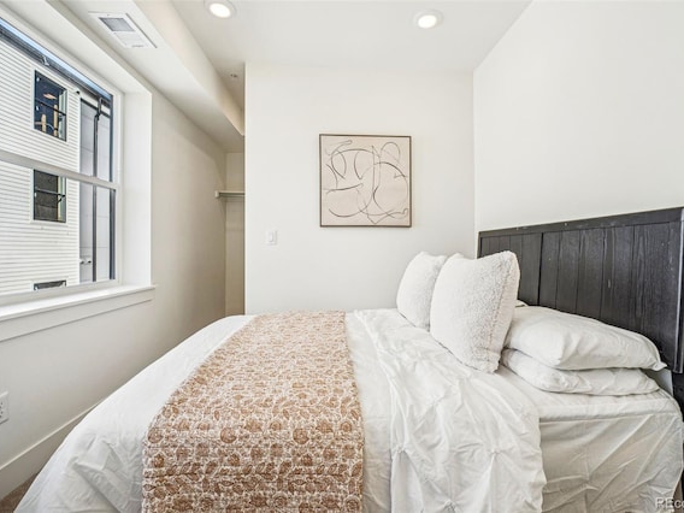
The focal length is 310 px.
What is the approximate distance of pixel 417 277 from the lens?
1834mm

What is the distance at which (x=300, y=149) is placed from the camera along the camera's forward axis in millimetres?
2501

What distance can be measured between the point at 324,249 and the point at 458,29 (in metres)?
1.80

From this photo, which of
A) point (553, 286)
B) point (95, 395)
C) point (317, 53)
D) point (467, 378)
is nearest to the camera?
point (467, 378)

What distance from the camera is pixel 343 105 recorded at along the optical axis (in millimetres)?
2518

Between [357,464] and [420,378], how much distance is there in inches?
14.5

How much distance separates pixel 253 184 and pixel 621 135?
2234 mm

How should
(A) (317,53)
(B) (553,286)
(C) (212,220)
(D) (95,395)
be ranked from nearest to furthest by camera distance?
1. (B) (553,286)
2. (D) (95,395)
3. (A) (317,53)
4. (C) (212,220)

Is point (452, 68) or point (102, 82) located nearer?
point (102, 82)

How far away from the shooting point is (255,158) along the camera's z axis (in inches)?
97.5

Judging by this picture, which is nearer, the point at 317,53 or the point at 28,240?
the point at 28,240

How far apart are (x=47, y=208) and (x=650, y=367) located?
284 cm

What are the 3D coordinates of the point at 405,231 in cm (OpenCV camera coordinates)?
(53, -21, 257)

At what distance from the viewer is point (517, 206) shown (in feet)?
6.50

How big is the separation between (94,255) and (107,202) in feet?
1.33

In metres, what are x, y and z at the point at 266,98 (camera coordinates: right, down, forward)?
(-0.60, -1.27, 2.48)

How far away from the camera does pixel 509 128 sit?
203cm

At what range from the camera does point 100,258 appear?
2.18 metres

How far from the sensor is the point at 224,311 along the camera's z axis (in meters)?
3.98

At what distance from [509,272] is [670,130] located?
727mm

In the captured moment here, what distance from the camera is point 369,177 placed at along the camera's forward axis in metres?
2.50

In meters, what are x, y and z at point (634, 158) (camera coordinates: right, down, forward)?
(1.15, -0.39, 1.19)

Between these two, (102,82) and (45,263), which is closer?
(45,263)
